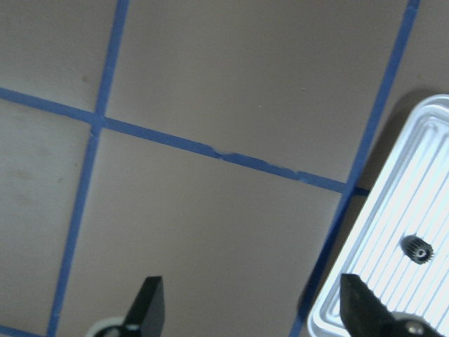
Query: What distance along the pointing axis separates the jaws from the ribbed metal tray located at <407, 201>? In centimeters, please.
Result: approximately 14.5 cm
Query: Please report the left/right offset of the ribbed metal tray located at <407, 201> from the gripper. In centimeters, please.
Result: right by 15.7 cm
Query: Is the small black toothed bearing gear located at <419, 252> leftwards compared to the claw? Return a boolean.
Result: false
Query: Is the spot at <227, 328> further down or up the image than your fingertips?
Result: down
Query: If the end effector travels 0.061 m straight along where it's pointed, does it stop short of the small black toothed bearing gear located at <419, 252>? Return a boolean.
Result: true
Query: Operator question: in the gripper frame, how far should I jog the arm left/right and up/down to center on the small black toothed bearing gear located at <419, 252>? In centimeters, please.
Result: right by 17.1 cm; down by 3.8 cm
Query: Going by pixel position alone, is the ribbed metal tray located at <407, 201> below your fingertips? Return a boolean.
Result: false
